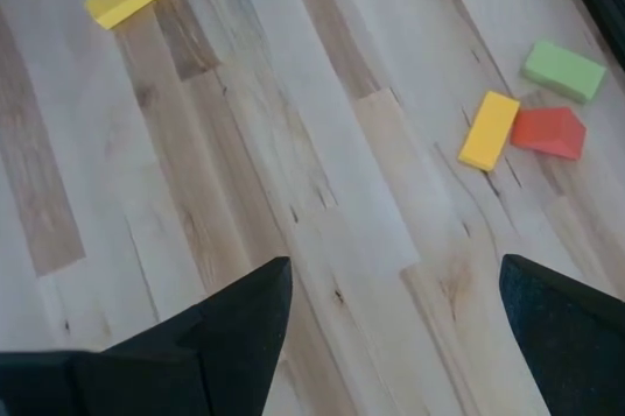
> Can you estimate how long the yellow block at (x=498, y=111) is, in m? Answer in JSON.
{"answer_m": 0.063}
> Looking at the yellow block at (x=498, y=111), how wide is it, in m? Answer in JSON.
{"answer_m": 0.029}
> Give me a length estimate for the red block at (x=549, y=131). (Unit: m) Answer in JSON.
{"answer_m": 0.058}
